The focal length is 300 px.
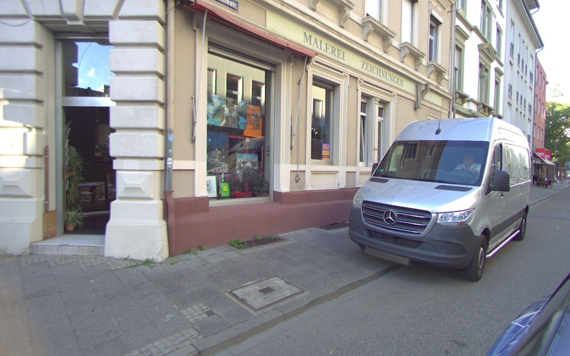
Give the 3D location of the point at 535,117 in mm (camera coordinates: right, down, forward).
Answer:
(25233, -5889, 30230)

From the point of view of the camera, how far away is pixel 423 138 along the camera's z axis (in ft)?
18.0

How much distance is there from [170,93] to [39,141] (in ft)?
7.06

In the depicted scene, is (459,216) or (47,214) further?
(47,214)

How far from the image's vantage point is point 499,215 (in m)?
4.90

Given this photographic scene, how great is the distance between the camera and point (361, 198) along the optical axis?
5089mm

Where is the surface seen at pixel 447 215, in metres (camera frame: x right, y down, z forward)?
(2.22, 0.49, 4.11)

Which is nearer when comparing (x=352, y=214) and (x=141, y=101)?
(x=141, y=101)

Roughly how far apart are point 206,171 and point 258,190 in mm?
1794

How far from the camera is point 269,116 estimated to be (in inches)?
273

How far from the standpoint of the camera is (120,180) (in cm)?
453

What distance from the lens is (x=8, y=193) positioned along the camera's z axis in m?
4.57

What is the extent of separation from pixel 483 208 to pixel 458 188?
1.39ft

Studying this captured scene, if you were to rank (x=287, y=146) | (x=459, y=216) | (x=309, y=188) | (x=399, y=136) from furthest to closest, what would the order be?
(x=309, y=188) → (x=287, y=146) → (x=399, y=136) → (x=459, y=216)

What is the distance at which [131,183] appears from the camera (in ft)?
14.8

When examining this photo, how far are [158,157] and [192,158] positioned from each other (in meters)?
0.60

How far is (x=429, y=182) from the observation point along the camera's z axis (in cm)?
465

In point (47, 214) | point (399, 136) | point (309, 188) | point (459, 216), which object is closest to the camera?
point (459, 216)

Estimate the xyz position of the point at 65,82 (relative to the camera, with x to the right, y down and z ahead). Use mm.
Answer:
(-3766, -1589, 5072)

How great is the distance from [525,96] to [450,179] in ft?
95.7

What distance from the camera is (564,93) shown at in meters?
57.1

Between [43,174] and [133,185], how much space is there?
1.60m

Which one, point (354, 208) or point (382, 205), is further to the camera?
point (354, 208)
